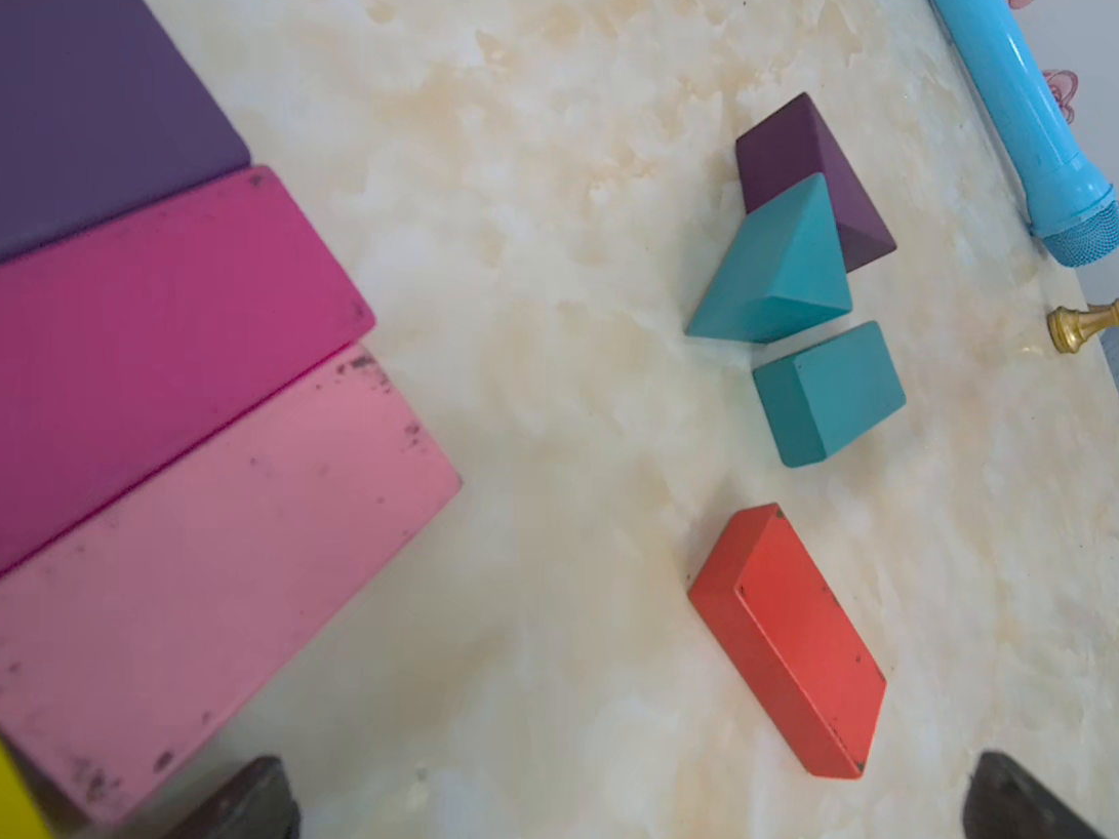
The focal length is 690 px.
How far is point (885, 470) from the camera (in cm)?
24.8
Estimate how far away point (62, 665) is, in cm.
7.7
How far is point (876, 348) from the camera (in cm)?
23.2
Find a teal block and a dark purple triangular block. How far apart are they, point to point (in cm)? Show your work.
Teal block: pixel (832, 389), depth ≈ 20.6 cm
Dark purple triangular block: pixel (791, 150), depth ≈ 21.3 cm
Difference in the image plane ≈ 7.0 cm
Depth difference = 21.3 - 20.6 = 0.7 cm
Distance = √(difference in the image plane² + depth difference²) = √(7.0² + 0.7²) = 7.0 cm
